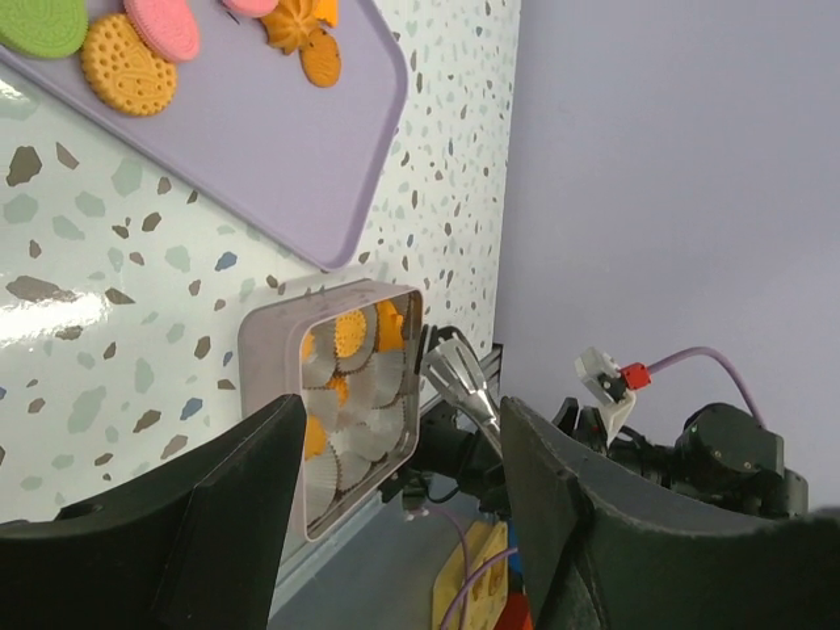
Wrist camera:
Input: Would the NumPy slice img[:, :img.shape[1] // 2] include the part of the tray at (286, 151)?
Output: yes
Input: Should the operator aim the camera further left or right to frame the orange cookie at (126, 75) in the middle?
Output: left
